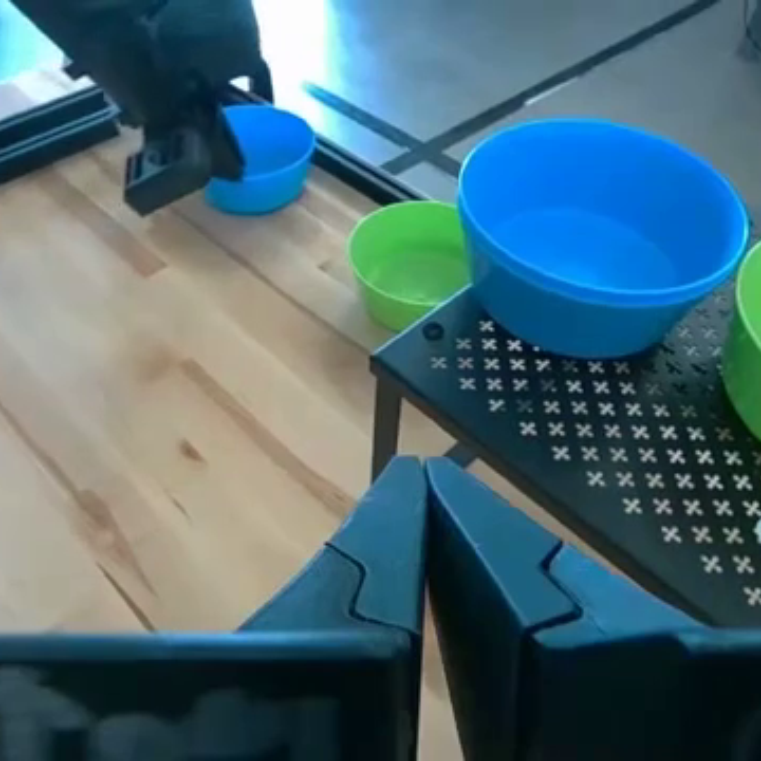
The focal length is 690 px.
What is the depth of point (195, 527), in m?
0.41
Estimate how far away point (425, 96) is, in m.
2.42
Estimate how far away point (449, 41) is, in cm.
270.6
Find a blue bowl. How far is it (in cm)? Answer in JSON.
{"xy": [607, 223], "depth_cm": 33.7}
